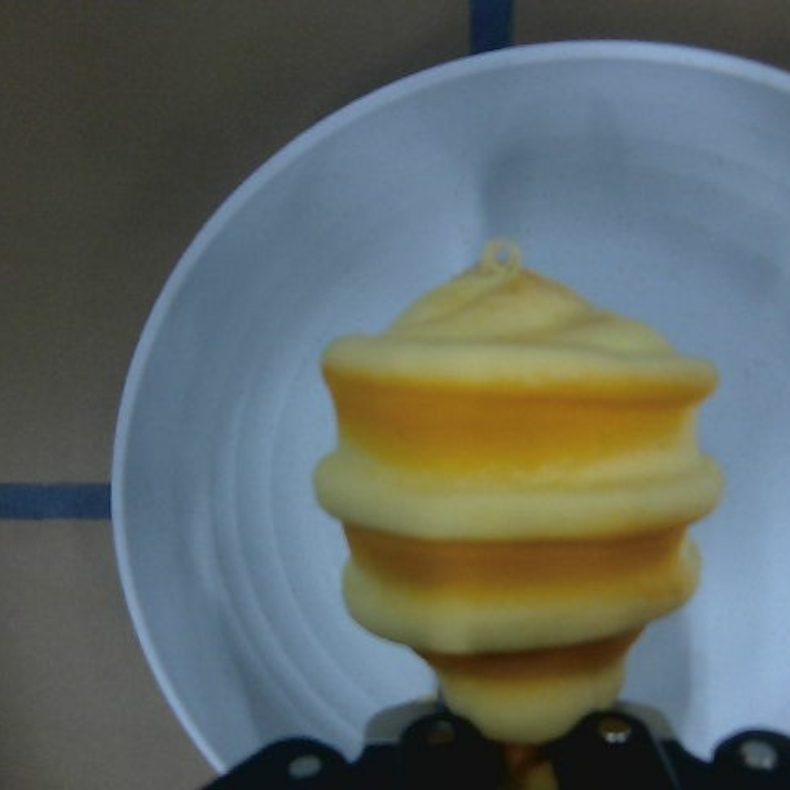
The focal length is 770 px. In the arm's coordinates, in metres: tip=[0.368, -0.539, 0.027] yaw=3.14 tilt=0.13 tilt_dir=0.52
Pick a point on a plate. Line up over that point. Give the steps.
Plate: at (728, 204)
Where the gripper would land: (509, 602)
Offset right in the picture ~ 0.048 m
Offset up in the picture ~ 0.095 m
Picture right, in the arm's axes = (cos(yaw), sin(yaw)) = (cos(3.14), sin(3.14)) = (-1.000, 0.002)
Picture up, in the arm's axes = (-sin(yaw), cos(yaw)) = (-0.002, -1.000)
Move = offset right * picture right + offset up * picture up = 0.048 * (-1.000, 0.002) + 0.095 * (-0.002, -1.000) = (-0.048, -0.095) m
New position = tip + move = (0.368, -0.539) + (-0.048, -0.095) = (0.320, -0.634) m
Length of the move = sqrt((-0.048)**2 + (-0.095)**2) = 0.106 m
Lined up before the move (within 0.02 m)? 0.106 >= 0.02, so no
